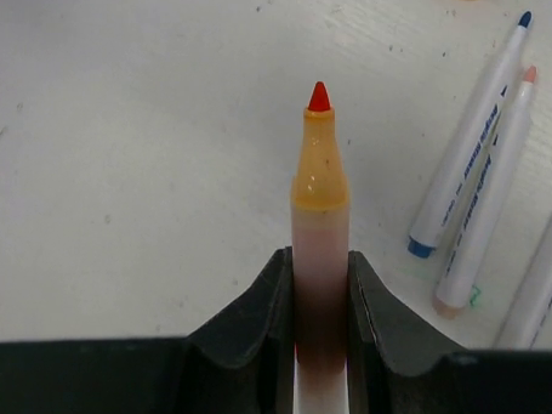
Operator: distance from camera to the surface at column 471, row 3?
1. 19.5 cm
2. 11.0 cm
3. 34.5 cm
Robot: 1. 19.5 cm
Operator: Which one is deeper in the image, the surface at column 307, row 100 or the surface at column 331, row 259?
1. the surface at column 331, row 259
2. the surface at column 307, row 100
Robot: 2. the surface at column 307, row 100
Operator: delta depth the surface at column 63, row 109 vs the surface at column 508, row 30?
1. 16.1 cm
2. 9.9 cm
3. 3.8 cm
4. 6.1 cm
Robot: 2. 9.9 cm
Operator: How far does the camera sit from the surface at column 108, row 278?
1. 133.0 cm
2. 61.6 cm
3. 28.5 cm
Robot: 3. 28.5 cm
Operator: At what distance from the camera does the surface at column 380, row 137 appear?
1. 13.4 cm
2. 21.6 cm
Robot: 2. 21.6 cm
